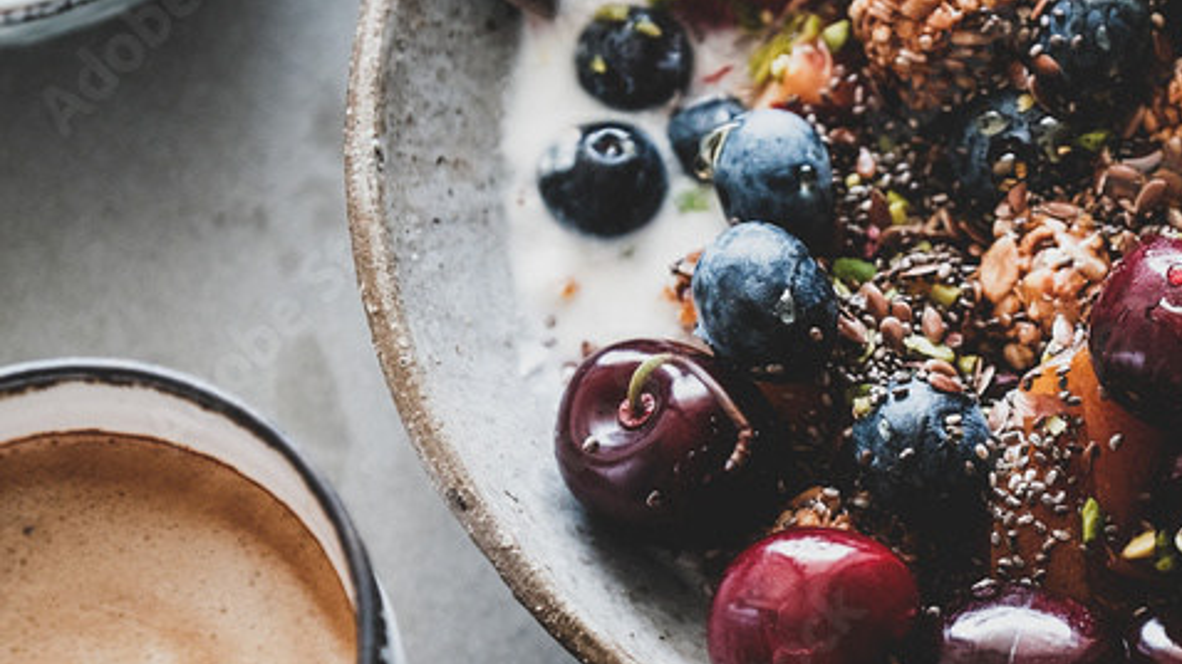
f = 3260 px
Find the distance between the blueberry located at (766, 303) and the camera. Answer in cm. Roughly is fine.
Answer: Around 33 cm.
Does a 3.4 cm opening suffice to grasp the blueberry located at (766, 303) across its width? Reply YES or NO.
Answer: YES.
